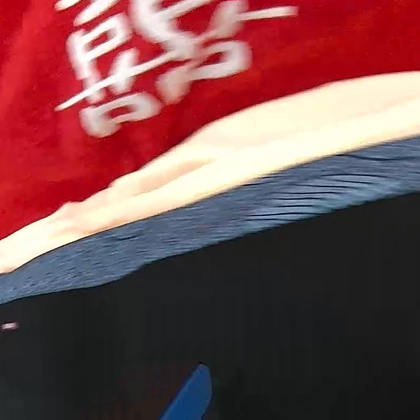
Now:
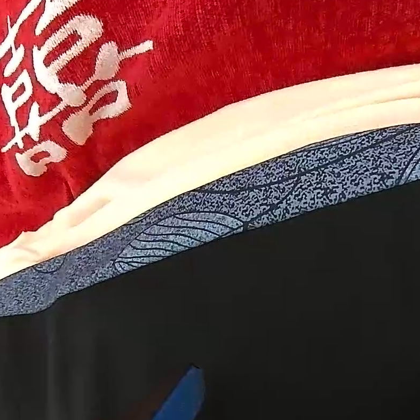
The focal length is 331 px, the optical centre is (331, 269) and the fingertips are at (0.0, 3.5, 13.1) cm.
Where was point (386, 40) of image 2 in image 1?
out of view
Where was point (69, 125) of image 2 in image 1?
[171, 79]
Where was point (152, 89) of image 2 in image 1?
[274, 55]
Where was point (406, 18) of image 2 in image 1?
out of view
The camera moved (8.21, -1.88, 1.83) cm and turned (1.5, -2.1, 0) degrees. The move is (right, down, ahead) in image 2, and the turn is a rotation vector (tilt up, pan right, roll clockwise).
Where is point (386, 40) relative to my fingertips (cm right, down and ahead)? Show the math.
In image 1: out of view, so can't triangulate
Estimated depth ≈ 16.1 cm
Right of the camera ≈ 3.3 cm
Down from the camera ≈ -13.7 cm
From the fingertips = (right, down, depth) − fingertips = (3.3, -13.7, 16.1) − (0.0, 3.5, 13.1) = (3.3, -17.2, 3.0) cm
Between the fingers? no
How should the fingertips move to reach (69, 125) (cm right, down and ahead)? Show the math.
In image 1: (171, 79)
Lens distortion: too large to triangulate
Estimated depth ≈ 16.2 cm
Right of the camera ≈ -18.7 cm
Down from the camera ≈ -10.2 cm
From the fingertips = (right, down, depth) − fingertips = (-18.7, -10.2, 16.2) − (0.0, 3.5, 13.1) = (-18.7, -13.7, 3.1) cm
Between the fingers? no
